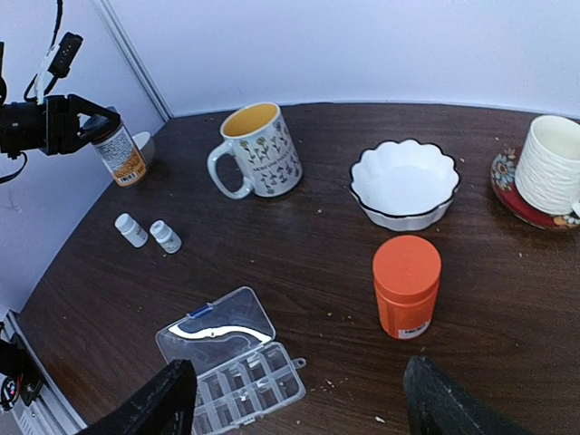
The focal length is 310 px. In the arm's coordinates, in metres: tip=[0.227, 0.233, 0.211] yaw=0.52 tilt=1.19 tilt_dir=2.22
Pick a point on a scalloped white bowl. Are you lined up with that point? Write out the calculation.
Scalloped white bowl: pixel (403, 181)
Where the gripper would land if lowered straight down: (369, 420)
Error right in the image ≈ 0.091 m
Error up in the image ≈ 0.281 m
Image right, in the arm's axes = (cos(yaw), sin(yaw)) = (cos(0.52), sin(0.52)) = (0.868, 0.497)
Image up, in the arm's axes = (-sin(yaw), cos(yaw)) = (-0.497, 0.868)
Move = error right · image right + error up · image up = 0.091 · (0.868, 0.497) + 0.281 · (-0.497, 0.868) = (-0.061, 0.289) m
Goal = tip + move = (0.227, 0.233) + (-0.061, 0.289) = (0.166, 0.522) m
Distance to move = √((-0.061)² + 0.289²) = 0.295 m
Lined up (within 0.02 m)? 0.295 ≥ 0.02, so no
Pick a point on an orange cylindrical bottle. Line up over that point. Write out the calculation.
Orange cylindrical bottle: pixel (408, 262)
Where the gripper would land if lowered straight down: (369, 420)
Error right in the image ≈ 0.054 m
Error up in the image ≈ 0.098 m
Image right, in the arm's axes = (cos(yaw), sin(yaw)) = (cos(0.52), sin(0.52)) = (0.868, 0.497)
Image up, in the arm's axes = (-sin(yaw), cos(yaw)) = (-0.497, 0.868)
Move = error right · image right + error up · image up = 0.054 · (0.868, 0.497) + 0.098 · (-0.497, 0.868) = (-0.002, 0.112) m
Goal = tip + move = (0.227, 0.233) + (-0.002, 0.112) = (0.225, 0.345) m
Distance to move = √((-0.002)² + 0.112²) = 0.112 m
Lined up to begin with (within 0.02 m)? 0.112 ≥ 0.02, so no
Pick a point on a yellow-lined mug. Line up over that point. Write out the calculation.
Yellow-lined mug: pixel (266, 130)
Where the gripper would land if lowered straight down: (369, 420)
Error right in the image ≈ -0.064 m
Error up in the image ≈ 0.318 m
Image right, in the arm's axes = (cos(yaw), sin(yaw)) = (cos(0.52), sin(0.52)) = (0.868, 0.497)
Image up, in the arm's axes = (-sin(yaw), cos(yaw)) = (-0.497, 0.868)
Move = error right · image right + error up · image up = -0.064 · (0.868, 0.497) + 0.318 · (-0.497, 0.868) = (-0.214, 0.244) m
Goal = tip + move = (0.227, 0.233) + (-0.214, 0.244) = (0.013, 0.477) m
Distance to move = √((-0.214)² + 0.244²) = 0.325 m
Lined up to begin with (within 0.02 m)? 0.325 ≥ 0.02, so no
